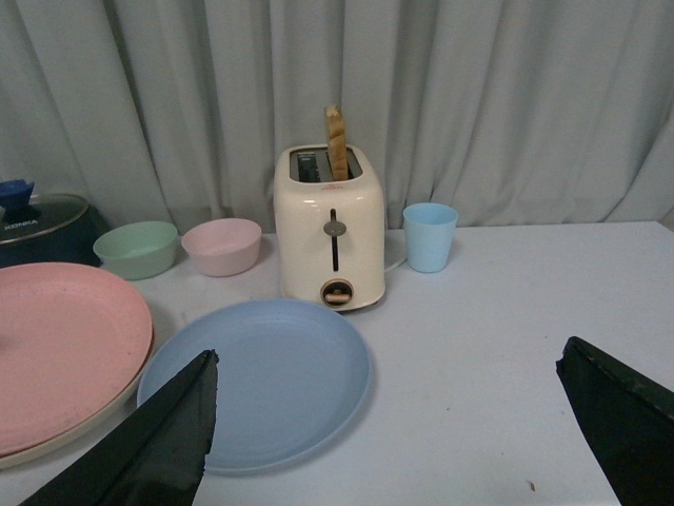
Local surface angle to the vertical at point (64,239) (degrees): 2 degrees
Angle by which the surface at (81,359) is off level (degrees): 1 degree
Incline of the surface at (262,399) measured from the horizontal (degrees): 0 degrees
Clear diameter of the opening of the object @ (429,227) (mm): 77 millimetres
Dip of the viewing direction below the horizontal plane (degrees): 30 degrees
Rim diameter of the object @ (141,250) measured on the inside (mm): 105 millimetres
